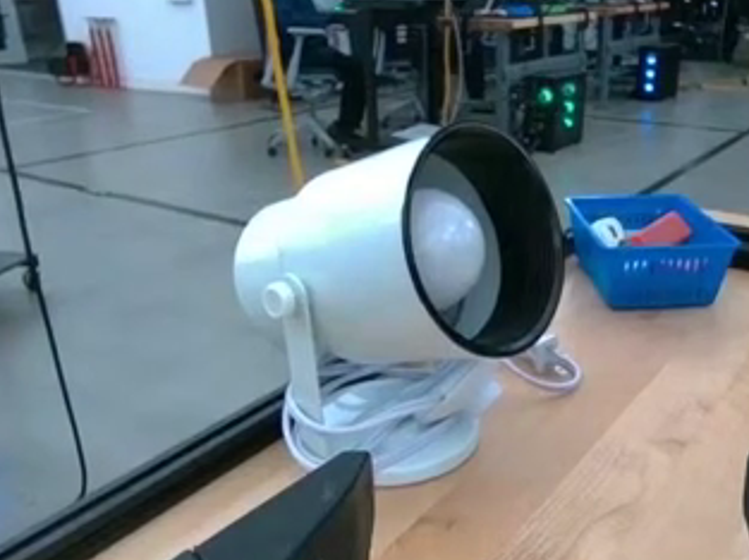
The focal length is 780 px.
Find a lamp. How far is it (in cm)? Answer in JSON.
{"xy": [400, 262], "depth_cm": 32.0}
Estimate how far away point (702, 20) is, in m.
5.017
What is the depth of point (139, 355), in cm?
235.2
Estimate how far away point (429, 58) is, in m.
4.620
